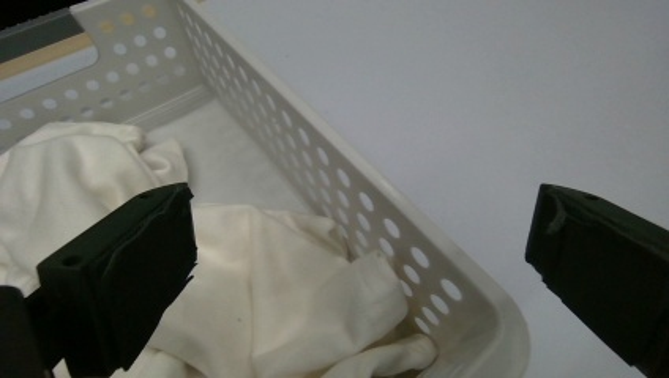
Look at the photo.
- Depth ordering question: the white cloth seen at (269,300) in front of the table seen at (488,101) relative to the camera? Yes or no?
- yes
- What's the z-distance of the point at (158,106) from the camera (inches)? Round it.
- 11 inches
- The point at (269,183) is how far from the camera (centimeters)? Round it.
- 23 centimeters
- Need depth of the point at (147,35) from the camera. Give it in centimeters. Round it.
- 25 centimeters
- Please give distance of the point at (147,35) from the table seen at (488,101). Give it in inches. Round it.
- 10 inches
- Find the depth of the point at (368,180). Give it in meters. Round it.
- 0.13 meters
